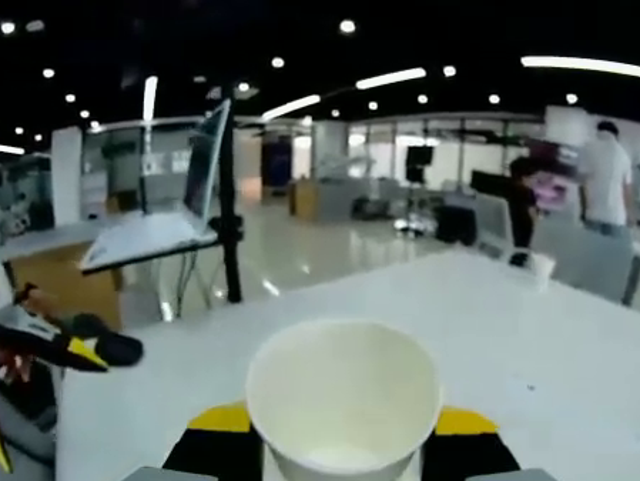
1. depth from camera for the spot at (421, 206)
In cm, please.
550.4 cm
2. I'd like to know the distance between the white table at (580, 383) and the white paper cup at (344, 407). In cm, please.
45.8 cm
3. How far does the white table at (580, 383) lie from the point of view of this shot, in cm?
29.8 cm
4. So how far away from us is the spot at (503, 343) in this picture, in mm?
438 mm
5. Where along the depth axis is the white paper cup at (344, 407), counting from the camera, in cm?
11.9 cm
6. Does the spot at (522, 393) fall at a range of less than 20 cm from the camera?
no
